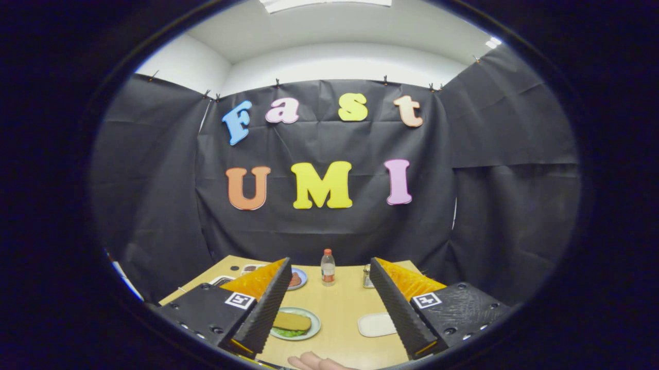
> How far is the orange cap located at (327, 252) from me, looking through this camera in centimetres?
63.9
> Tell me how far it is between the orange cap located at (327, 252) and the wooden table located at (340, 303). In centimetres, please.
27.2
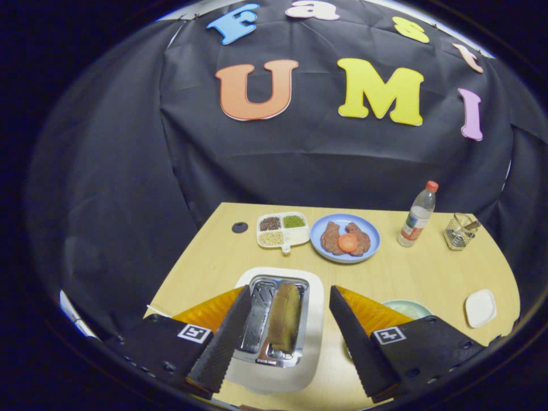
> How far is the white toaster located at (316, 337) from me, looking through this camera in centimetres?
14.8
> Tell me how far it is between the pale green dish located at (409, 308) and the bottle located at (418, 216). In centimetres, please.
27.8
